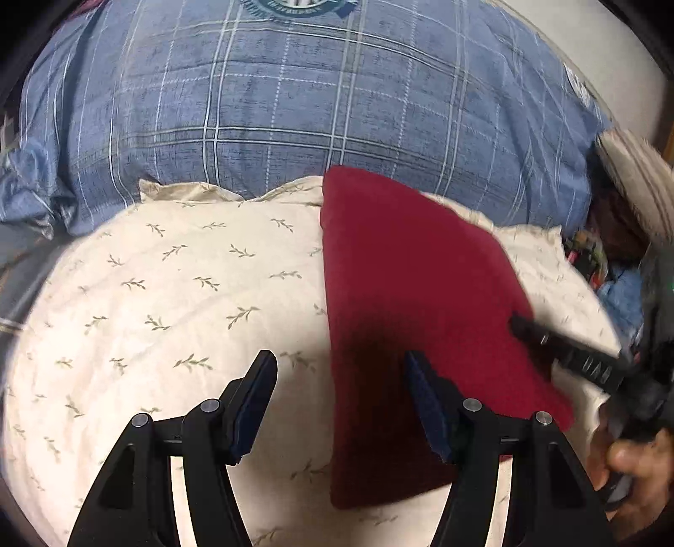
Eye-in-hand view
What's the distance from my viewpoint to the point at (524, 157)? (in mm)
Depth: 351 mm.
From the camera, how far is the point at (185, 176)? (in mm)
Estimated at 251 mm.
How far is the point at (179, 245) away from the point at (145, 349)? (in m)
About 0.116 m, straight-line.
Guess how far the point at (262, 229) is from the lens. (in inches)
Roughly 10.2 in.
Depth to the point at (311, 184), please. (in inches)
Looks like 11.7 in.
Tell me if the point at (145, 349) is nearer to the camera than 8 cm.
no
